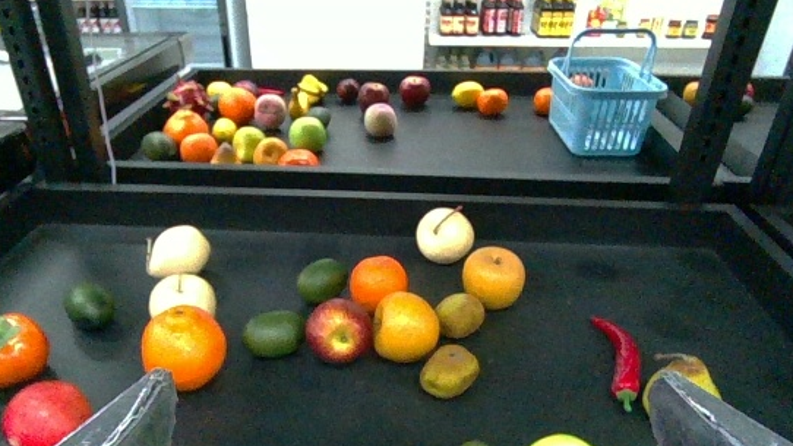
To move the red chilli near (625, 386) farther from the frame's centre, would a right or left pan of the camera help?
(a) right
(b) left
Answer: b
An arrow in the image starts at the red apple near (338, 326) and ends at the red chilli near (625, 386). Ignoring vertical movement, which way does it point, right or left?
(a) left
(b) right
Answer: b
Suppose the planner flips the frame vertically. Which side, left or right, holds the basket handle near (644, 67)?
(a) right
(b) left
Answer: a
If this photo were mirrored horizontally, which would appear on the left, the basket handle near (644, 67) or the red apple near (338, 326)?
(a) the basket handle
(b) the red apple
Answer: a
